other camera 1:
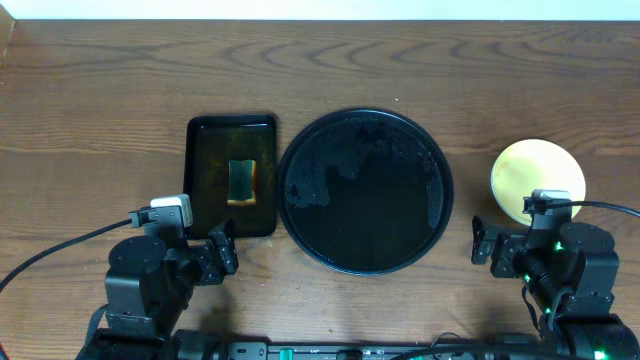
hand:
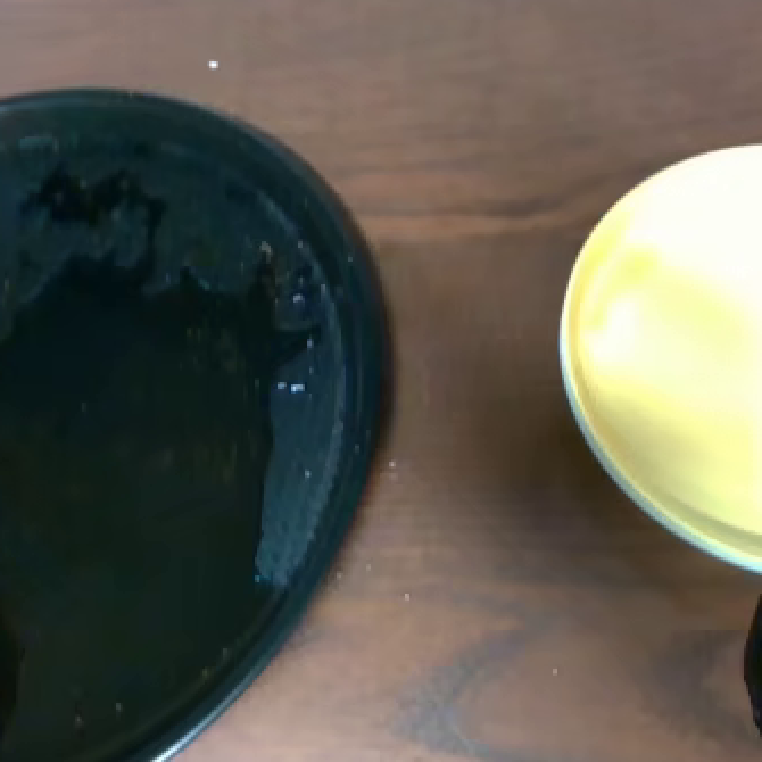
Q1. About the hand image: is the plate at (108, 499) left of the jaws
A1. yes

